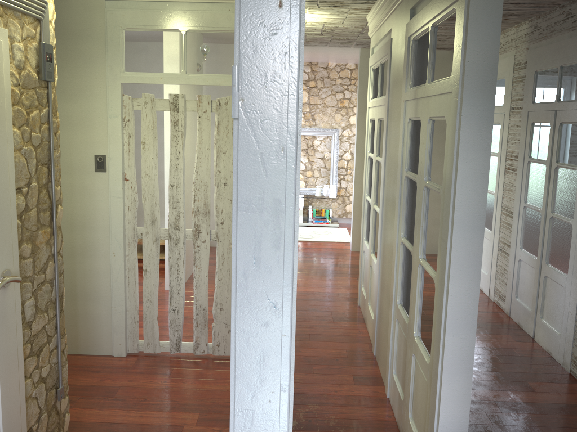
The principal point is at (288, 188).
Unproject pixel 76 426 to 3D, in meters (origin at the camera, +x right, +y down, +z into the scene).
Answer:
(-1.33, 1.49, 3.13)

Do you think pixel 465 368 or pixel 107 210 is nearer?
pixel 465 368

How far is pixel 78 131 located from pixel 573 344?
4.20 metres

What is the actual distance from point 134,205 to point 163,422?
159 cm

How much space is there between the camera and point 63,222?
3.92m

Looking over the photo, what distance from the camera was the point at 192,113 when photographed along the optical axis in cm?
602

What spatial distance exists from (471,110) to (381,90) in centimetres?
242

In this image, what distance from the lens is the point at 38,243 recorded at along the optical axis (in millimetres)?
2468

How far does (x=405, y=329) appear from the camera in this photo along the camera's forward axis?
10.0ft

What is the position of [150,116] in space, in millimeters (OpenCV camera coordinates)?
(-1054, -552, 3817)

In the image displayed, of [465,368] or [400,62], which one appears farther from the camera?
[400,62]

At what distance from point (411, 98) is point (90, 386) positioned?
9.80 feet

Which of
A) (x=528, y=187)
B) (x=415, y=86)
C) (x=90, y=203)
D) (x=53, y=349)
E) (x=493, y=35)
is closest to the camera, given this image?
(x=493, y=35)

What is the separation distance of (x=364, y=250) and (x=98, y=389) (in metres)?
2.73

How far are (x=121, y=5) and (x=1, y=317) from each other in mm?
2470

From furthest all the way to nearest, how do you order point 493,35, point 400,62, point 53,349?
point 400,62 > point 53,349 > point 493,35

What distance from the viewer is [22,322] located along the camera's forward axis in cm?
235

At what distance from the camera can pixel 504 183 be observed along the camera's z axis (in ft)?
17.5

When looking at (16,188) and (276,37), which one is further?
(16,188)

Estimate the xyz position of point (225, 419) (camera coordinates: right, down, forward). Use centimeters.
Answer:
(-41, 150, 323)

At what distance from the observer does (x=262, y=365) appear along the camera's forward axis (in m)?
1.02

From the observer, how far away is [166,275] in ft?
18.4

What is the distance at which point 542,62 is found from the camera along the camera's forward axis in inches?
180
